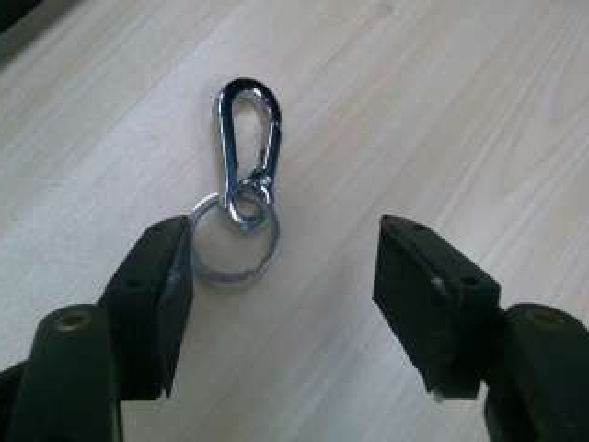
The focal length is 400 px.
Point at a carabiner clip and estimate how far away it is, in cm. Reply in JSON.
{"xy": [256, 185], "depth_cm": 12.8}
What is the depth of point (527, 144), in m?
0.157
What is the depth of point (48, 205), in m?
0.121
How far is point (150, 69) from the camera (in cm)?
13.1
